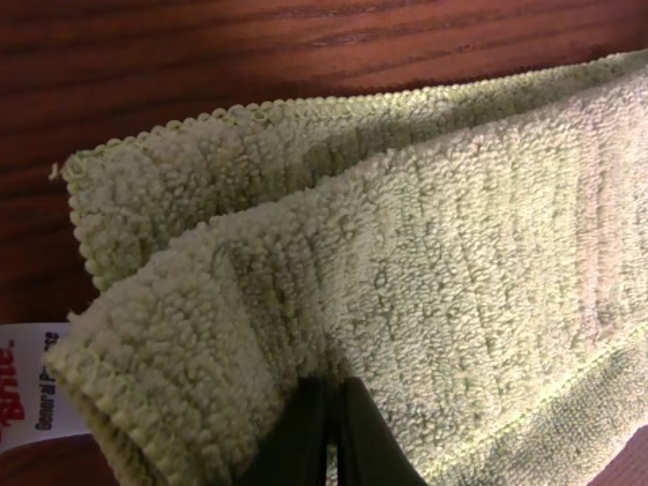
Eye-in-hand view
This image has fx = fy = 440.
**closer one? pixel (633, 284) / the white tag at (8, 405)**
I'd say the white tag at (8, 405).

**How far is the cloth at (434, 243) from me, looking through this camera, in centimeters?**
The depth is 9.9cm.

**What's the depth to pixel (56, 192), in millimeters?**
80mm or so.

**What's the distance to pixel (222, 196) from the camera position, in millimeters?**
Maybe 85mm.

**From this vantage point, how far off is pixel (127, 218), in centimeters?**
7.7cm.

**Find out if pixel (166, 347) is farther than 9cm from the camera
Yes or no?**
No.

